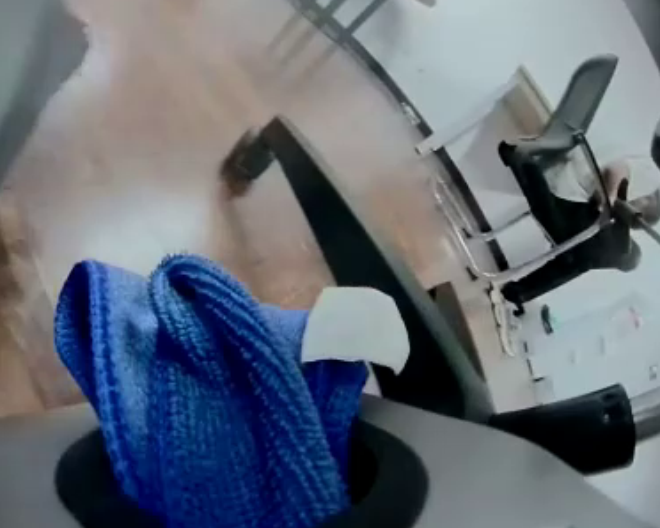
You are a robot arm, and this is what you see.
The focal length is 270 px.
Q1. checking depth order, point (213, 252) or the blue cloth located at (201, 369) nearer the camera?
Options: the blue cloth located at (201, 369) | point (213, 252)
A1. the blue cloth located at (201, 369)

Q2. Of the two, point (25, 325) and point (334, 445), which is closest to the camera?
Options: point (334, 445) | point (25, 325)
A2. point (334, 445)

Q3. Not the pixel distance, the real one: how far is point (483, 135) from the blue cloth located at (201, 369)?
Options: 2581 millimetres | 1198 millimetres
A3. 2581 millimetres

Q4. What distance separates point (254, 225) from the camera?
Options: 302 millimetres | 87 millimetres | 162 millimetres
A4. 302 millimetres

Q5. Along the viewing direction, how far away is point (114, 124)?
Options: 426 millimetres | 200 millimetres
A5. 200 millimetres

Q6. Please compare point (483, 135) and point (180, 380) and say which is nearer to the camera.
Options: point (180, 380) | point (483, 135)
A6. point (180, 380)

